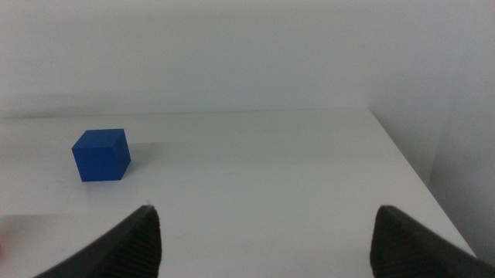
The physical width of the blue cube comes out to 7.0 cm.
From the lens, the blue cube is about 43.3 cm away.
